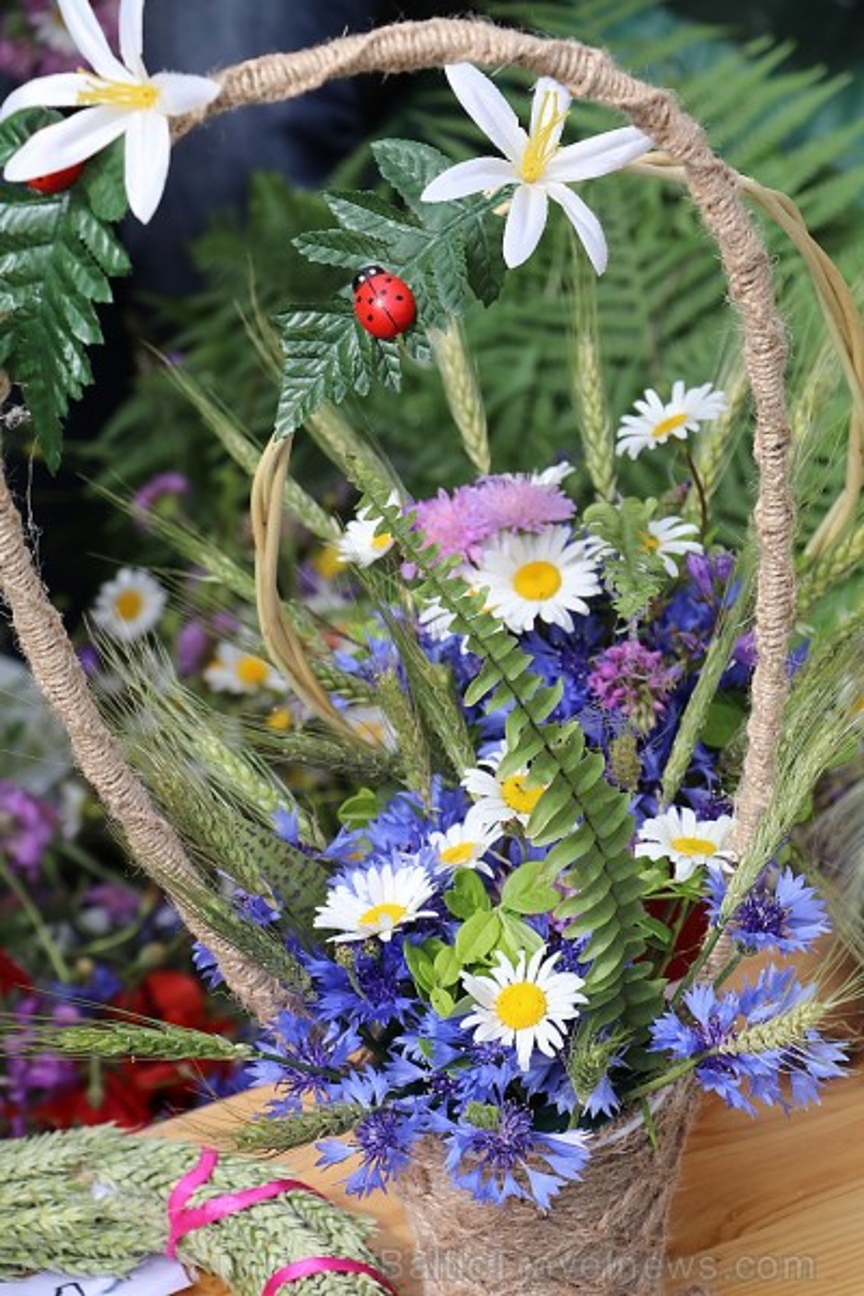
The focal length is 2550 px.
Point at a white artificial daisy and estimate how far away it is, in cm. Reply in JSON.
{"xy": [534, 163], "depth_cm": 71.3}
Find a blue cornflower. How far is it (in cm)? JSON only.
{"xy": [731, 1037], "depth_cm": 76.2}
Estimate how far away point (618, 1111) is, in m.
0.782
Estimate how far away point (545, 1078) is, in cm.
77.5
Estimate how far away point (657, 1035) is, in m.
0.767
